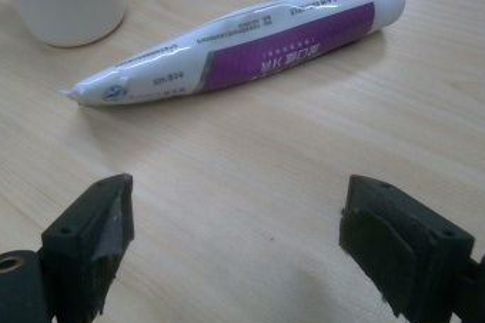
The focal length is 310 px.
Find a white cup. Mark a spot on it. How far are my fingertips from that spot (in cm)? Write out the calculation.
Where the fingertips would meet: pixel (233, 189), depth ≈ 11.2 cm
White cup: pixel (72, 17), depth ≈ 19.3 cm
Forward = object depth - fingertip depth = 19.3 - 11.2 = 8.1 cm
Right of the fingertips ≈ -9.5 cm
Down from the fingertips ≈ -10.2 cm
Distance = √(forward² + right² + down²) = √(8.1² + (-9.5)² + (-10.2)²) = 16.1 cm
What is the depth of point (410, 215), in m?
0.070
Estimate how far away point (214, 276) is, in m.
0.127
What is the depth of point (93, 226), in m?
0.069
